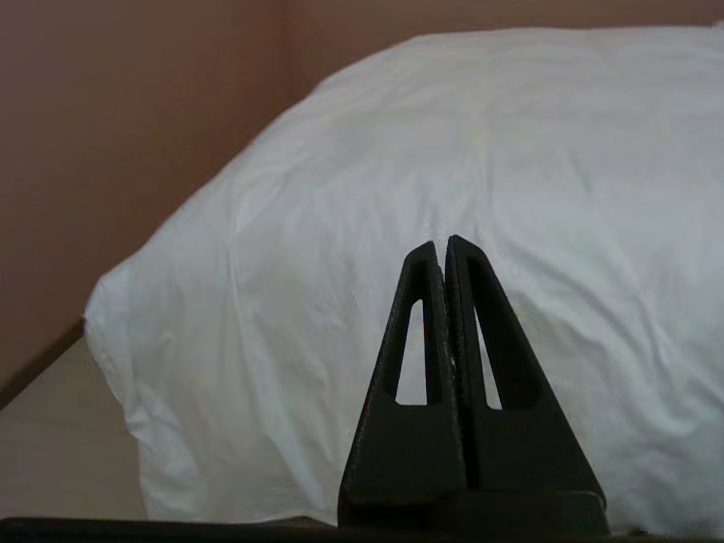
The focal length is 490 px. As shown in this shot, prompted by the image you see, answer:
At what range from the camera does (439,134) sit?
759 millimetres

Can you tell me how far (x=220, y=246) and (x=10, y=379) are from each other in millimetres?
957

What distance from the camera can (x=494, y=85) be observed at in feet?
3.56

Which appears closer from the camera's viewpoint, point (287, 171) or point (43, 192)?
point (287, 171)

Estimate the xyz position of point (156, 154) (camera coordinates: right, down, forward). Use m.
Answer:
(-0.694, -0.401, 1.730)

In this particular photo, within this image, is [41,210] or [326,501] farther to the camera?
[41,210]

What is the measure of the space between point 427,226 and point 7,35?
4.005 ft

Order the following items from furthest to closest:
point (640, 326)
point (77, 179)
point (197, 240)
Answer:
point (77, 179)
point (197, 240)
point (640, 326)

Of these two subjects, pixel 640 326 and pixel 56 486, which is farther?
pixel 56 486

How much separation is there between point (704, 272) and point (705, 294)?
0.02m

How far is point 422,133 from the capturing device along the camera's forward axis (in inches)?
30.37

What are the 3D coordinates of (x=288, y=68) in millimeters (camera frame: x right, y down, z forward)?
(-383, -1092, 2671)

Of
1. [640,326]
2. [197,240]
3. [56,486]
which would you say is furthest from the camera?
[56,486]

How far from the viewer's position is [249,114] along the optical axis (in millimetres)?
2307

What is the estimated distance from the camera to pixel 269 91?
8.143 feet

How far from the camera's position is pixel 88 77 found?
1.44m

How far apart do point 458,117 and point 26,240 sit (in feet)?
3.64

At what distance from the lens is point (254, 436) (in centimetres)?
66.2

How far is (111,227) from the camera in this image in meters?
1.55

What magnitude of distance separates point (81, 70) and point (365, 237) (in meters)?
1.25

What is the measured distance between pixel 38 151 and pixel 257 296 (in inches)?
40.22

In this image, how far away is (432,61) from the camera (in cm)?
136.9

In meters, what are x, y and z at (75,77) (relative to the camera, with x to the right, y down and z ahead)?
(-0.778, -0.530, 1.398)
